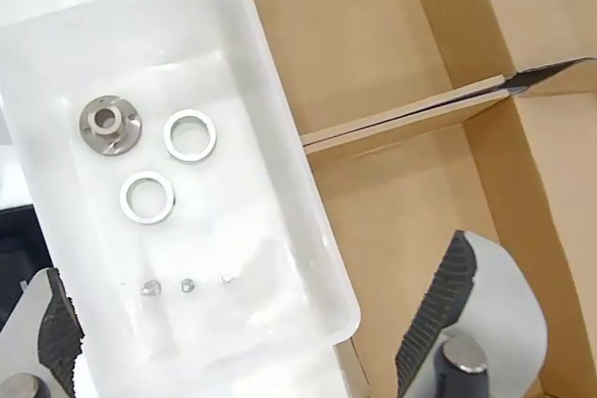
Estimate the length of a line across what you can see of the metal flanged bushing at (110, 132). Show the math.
True size ~ 5.3 cm
Edges: (110, 95), (110, 155)
Size in the image = 155 - 95 = 60 px
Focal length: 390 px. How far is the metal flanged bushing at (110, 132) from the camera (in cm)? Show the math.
Depth = focal length * true size / size in the image = 390 * 5.3 / 60 = 34.5 cm
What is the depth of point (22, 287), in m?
0.708
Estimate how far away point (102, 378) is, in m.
0.270
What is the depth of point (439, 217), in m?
0.395
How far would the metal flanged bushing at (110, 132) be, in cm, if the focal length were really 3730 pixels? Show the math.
Depth = focal length * true size / size in the image = 3730 * 5.3 / 60 = 329.5 cm
